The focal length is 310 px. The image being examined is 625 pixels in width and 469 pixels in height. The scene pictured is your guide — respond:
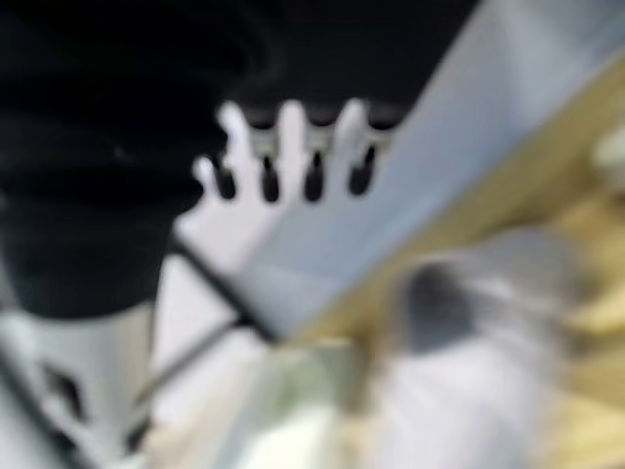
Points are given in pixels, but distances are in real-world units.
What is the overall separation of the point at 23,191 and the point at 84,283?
2.6 centimetres

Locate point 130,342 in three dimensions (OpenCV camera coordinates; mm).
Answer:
(-66, 37, 121)

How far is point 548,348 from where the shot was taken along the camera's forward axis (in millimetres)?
150

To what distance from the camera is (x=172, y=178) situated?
6.6 cm

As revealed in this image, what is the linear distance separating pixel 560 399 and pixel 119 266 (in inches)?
8.28

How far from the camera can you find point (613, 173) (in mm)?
192

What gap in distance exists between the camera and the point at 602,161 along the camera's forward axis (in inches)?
7.62

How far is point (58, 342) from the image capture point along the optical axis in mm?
99

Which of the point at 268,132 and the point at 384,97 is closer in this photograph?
the point at 384,97

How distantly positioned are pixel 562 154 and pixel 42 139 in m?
0.27

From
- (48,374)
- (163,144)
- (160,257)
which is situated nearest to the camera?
(163,144)

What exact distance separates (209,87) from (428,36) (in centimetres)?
5.0

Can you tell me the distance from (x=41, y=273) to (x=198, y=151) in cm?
4.6

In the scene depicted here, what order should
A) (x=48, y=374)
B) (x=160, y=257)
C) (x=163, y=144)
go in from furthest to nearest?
(x=48, y=374) → (x=160, y=257) → (x=163, y=144)

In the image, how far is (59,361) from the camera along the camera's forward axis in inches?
4.36

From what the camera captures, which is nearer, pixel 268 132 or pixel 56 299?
pixel 56 299

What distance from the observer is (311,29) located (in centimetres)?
6.4

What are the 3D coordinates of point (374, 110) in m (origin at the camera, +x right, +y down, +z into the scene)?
(0.024, -0.044, 0.097)

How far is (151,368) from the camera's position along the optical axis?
152mm

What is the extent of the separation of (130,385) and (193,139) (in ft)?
0.42

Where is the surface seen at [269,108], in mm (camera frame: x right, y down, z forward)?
(-9, -43, 93)

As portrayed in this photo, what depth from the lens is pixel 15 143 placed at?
0.05 m

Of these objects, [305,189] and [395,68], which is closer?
[395,68]
